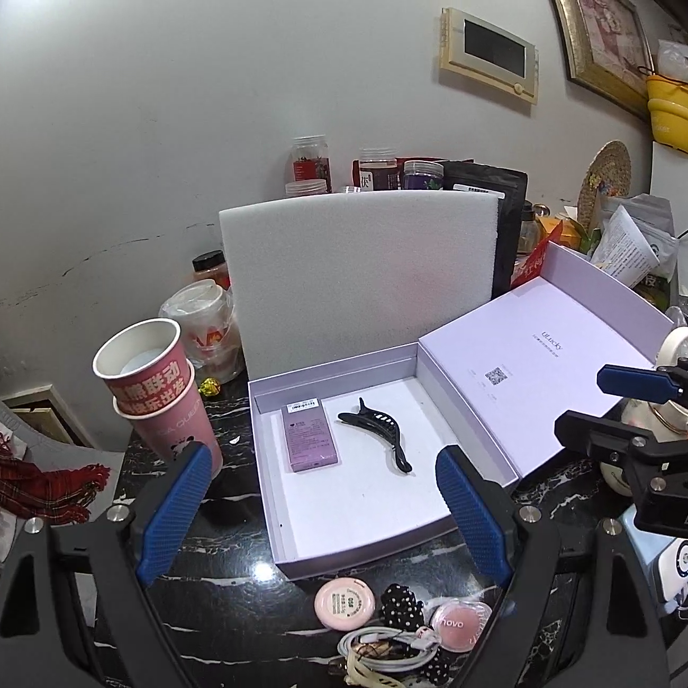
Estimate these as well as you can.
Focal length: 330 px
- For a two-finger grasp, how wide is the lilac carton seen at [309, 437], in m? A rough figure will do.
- Roughly 0.05 m.
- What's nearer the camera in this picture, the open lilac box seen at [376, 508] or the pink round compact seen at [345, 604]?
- The nearer one is the pink round compact.
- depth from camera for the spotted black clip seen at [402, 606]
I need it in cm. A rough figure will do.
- 19 cm from the camera.
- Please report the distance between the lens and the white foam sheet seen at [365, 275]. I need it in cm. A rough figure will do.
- The camera is 38 cm from the white foam sheet seen at [365, 275].
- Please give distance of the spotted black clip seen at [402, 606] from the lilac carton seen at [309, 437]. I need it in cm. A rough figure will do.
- 20 cm or so.
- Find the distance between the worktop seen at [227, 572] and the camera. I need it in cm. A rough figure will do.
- Maybe 25 cm.
